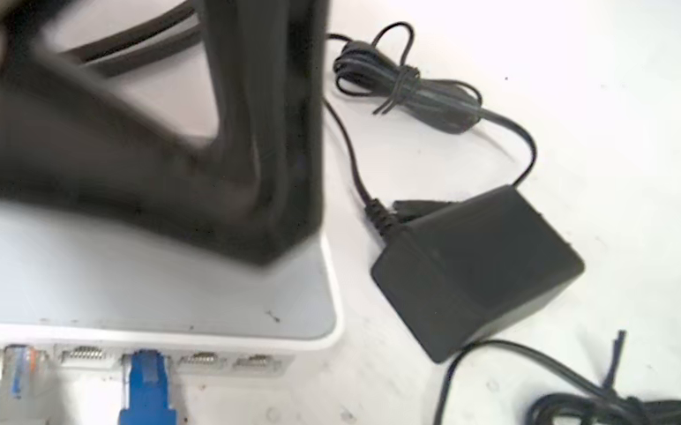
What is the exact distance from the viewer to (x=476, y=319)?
175 mm

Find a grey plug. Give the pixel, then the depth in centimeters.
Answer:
[18, 389], 12.1 centimeters

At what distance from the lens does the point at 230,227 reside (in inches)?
3.73

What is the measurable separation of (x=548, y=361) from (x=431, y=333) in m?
0.043

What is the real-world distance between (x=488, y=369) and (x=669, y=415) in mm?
49

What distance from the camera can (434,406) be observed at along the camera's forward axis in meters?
0.182

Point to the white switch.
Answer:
(132, 292)

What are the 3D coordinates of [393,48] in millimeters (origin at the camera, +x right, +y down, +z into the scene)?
(20, -70, 294)

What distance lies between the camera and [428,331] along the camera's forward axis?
0.617 feet

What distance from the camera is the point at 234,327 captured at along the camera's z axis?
14.3 centimetres

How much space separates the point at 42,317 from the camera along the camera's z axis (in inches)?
4.84

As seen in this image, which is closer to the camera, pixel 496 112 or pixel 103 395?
pixel 103 395

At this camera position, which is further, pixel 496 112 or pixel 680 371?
pixel 496 112

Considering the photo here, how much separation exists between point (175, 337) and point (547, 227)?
126 millimetres

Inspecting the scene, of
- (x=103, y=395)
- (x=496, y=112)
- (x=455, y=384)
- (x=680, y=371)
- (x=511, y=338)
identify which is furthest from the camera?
(x=496, y=112)

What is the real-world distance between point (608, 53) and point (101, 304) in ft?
1.040

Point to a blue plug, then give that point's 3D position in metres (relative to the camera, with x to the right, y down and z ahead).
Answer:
(145, 389), at (-0.045, 0.039, 0.130)

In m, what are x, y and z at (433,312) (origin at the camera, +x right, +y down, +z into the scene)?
(0.024, 0.028, 0.185)

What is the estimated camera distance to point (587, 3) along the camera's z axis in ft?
1.302

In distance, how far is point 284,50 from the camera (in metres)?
0.077
